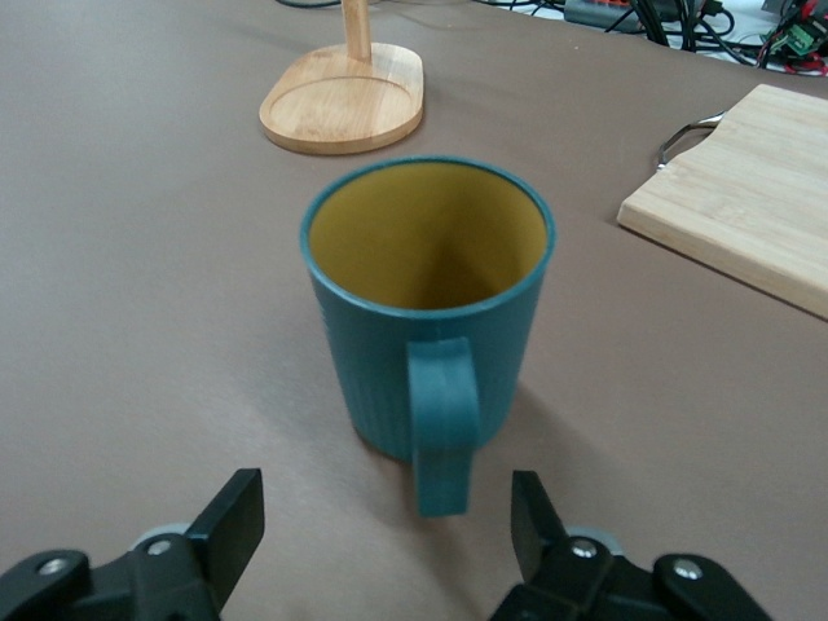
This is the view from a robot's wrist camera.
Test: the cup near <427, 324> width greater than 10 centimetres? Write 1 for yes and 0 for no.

0

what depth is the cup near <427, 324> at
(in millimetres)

137 millimetres.

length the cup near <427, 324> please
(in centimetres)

11.7 centimetres.

